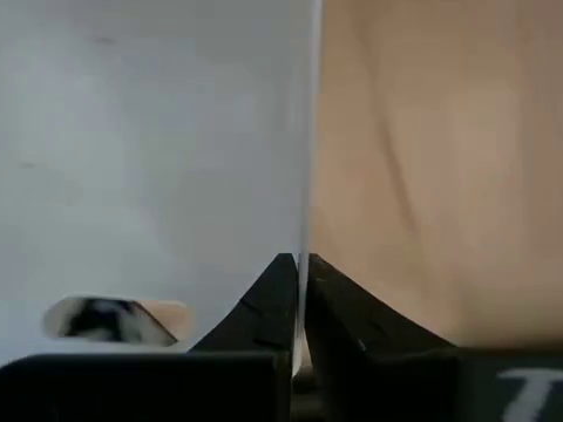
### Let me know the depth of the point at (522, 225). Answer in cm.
19.2 cm

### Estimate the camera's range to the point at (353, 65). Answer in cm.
15.2 cm

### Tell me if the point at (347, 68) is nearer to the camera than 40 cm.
Yes

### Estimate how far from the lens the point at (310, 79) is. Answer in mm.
158 mm

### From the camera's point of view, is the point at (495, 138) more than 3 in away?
Yes

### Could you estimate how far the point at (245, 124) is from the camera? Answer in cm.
17.1 cm

